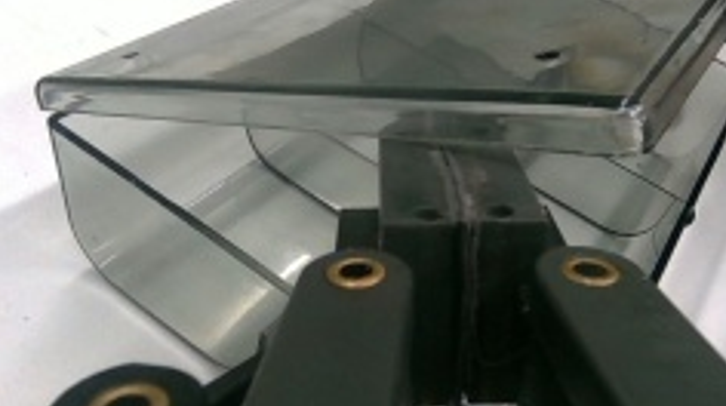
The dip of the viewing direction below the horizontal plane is 44°.
